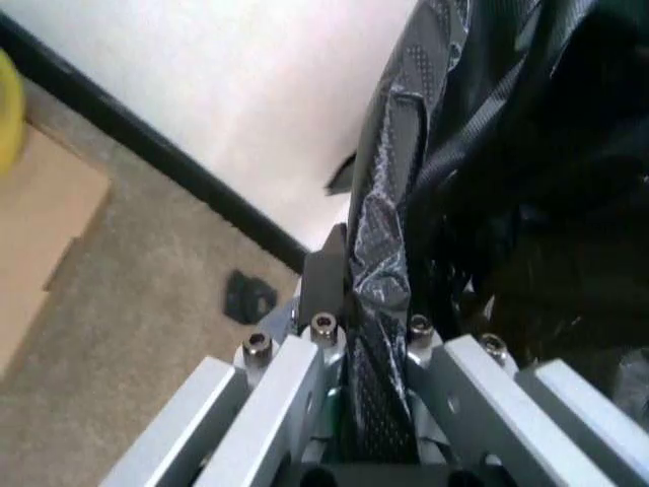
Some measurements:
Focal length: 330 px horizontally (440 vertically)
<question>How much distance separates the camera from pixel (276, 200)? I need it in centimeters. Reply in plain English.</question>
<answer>49.3 cm.</answer>
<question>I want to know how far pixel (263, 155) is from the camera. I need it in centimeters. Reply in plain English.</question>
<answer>That's 44.2 cm.</answer>
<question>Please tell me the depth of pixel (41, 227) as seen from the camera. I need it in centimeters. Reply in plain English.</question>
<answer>32.1 cm or so.</answer>
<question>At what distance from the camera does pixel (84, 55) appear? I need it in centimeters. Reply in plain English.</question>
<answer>The camera is 38.3 cm from pixel (84, 55).</answer>
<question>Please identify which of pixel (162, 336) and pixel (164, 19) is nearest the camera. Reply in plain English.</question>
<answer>Pixel (164, 19).</answer>
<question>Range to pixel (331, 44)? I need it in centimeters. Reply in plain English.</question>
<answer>Looks like 34.0 cm.</answer>
